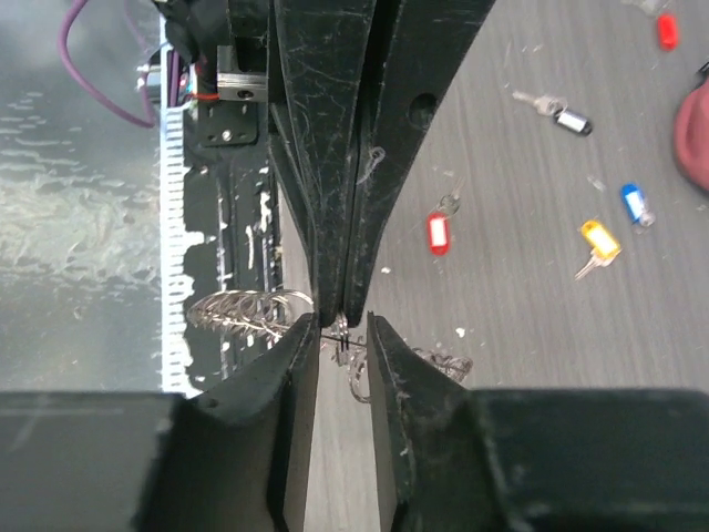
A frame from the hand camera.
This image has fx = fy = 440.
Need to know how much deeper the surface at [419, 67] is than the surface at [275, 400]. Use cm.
approx. 3cm

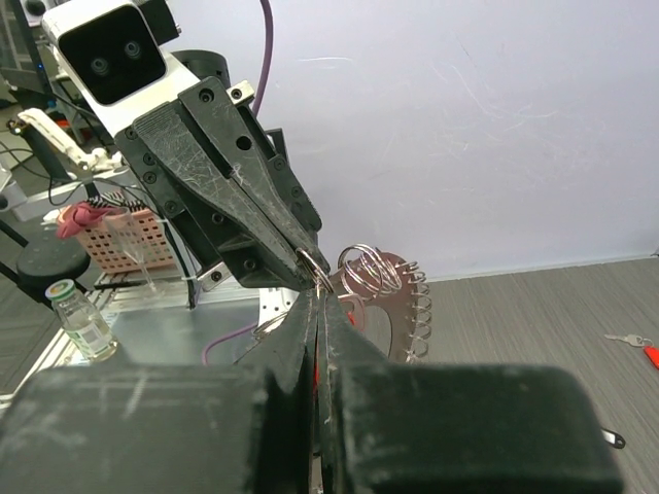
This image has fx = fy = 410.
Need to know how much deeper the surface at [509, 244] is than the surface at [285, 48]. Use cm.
approx. 21cm

